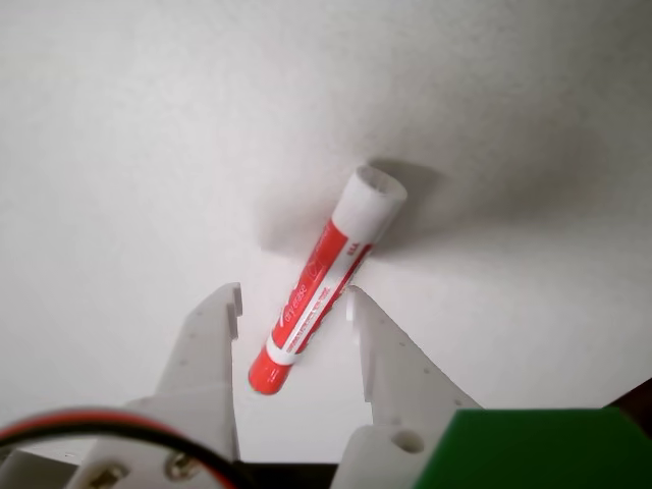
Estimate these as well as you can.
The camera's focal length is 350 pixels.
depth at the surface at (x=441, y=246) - 14.1 centimetres
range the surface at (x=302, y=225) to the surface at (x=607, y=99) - 10.7 centimetres
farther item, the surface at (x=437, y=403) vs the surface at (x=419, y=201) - the surface at (x=419, y=201)
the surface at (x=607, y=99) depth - 10.7 centimetres
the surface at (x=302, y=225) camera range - 13.9 centimetres
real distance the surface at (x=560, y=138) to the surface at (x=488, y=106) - 2.8 centimetres
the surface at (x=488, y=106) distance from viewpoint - 10.9 centimetres
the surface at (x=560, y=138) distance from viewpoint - 11.5 centimetres
